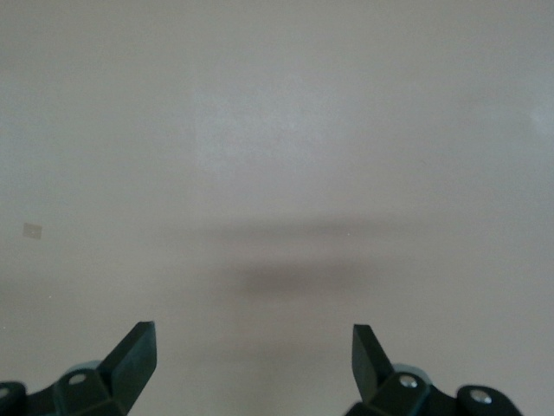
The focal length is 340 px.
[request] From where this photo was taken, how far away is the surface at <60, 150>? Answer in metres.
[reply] 0.532
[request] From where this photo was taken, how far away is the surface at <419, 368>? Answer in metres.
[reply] 0.576
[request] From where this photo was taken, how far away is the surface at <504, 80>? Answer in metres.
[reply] 0.519
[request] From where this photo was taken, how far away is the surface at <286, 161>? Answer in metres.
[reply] 0.534
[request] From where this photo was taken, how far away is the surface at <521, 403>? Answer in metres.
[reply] 0.580
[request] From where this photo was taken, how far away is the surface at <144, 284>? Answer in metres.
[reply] 0.559
